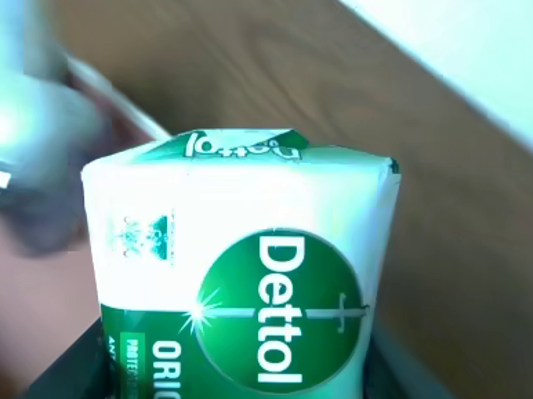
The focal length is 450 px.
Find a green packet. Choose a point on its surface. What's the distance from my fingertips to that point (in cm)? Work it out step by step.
Where the fingertips would meet: at (239, 352), depth ≈ 9.5 cm
Green packet: at (239, 216), depth ≈ 6.9 cm
Ahead = object depth - fingertip depth = 6.9 - 9.5 = -2.6 cm
Right of the fingertips ≈ 0.0 cm
Down from the fingertips ≈ -3.1 cm
Total distance = sqrt(ahead^2 + right^2 + down^2) = sqrt((-2.6)^2 + 0.0^2 + (-3.1)^2) = 4.0 cm
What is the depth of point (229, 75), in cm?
39.3
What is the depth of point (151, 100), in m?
0.370
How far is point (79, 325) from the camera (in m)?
0.284
